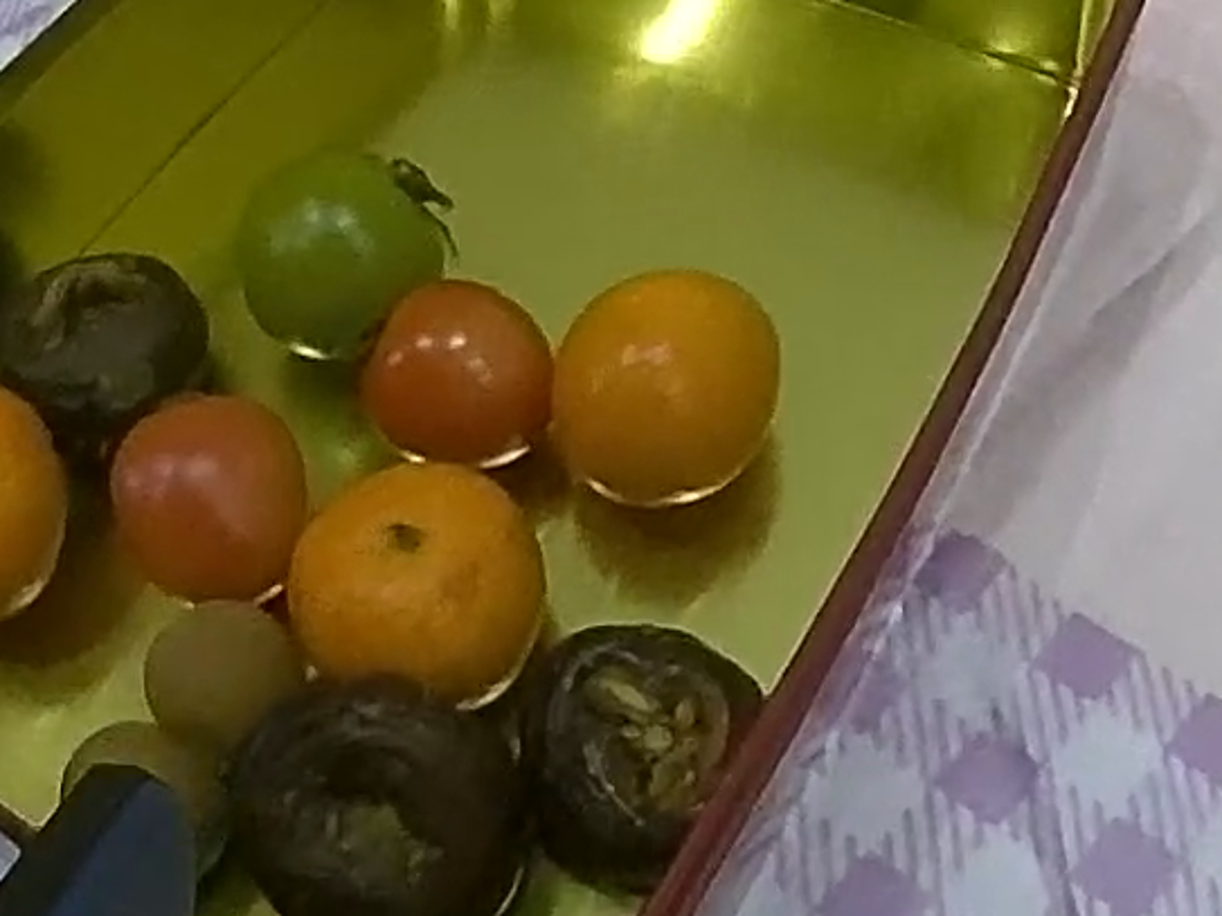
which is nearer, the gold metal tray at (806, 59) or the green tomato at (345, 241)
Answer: the green tomato
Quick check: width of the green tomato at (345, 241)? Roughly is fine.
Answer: roughly 0.04 metres
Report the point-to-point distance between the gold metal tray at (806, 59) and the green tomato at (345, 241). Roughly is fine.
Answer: roughly 0.11 metres
